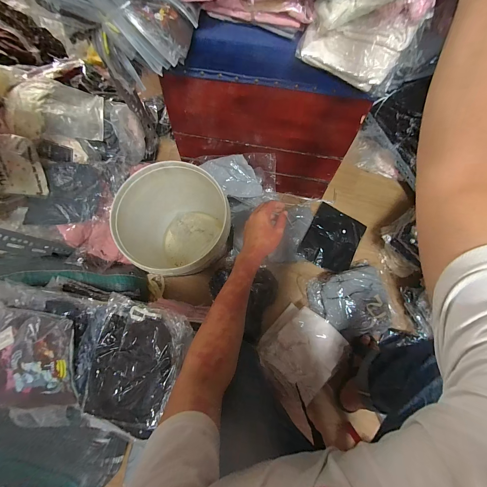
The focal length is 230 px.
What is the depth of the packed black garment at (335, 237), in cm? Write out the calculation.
Edge pixels: (345, 214), (318, 266)
Real size ≈ 23.7 cm
Size in pixels = √((345 - 318)² + (266 - 214)²) = 59 px
Distance = focal length · real size / size in pixels = 230 · 23.7 / 59 = 92.4 cm
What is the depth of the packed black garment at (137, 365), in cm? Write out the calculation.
Edge pixels: (149, 306), (104, 419)
Real size ≈ 28.4 cm
Size in pixels = √((149 - 104)² + (419 - 306)²) = 122 px
Distance = focal length · real size / size in pixels = 230 · 28.4 / 122 = 53.5 cm
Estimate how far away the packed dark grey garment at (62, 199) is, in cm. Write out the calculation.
Edge pixels: (29, 198), (99, 198)
Real size ≈ 22.6 cm
Size in pixels = 99 - 29 = 70 px
Distance = focal length · real size / size in pixels = 230 · 22.6 / 70 = 74.3 cm
